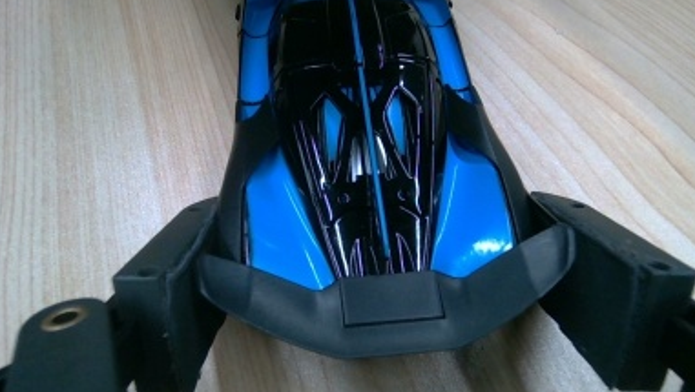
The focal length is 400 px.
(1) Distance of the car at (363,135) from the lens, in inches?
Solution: Roughly 3.1 inches from the viewpoint.
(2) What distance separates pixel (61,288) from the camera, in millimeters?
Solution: 102 millimeters or so.
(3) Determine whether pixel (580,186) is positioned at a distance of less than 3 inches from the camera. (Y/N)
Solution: N.
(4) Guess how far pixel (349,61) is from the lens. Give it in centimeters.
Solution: 8.6 centimeters.
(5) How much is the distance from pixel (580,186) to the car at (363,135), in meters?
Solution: Around 0.077 meters, point to point.
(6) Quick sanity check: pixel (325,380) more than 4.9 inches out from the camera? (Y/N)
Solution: N.
